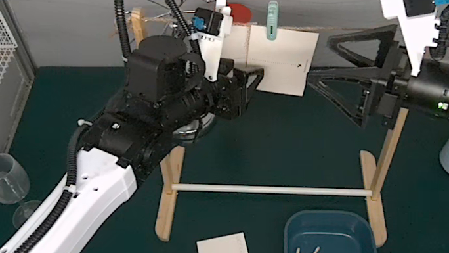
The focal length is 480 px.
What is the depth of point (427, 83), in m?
0.48
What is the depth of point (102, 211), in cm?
50.4
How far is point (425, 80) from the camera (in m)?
0.48
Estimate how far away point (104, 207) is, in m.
0.51
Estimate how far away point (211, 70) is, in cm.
64.4
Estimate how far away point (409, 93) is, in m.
0.49
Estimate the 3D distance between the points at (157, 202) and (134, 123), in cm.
45.7
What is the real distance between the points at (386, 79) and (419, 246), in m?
0.59
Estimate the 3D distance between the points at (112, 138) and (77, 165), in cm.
5.2
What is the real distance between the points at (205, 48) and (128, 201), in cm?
22.9
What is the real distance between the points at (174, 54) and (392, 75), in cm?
24.2
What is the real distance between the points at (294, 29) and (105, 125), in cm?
30.7
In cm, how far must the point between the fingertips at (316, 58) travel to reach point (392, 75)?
10.0
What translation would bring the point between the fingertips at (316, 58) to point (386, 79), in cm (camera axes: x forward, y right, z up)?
-8.4, 5.5, -3.1
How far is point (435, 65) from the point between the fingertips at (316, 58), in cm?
12.7
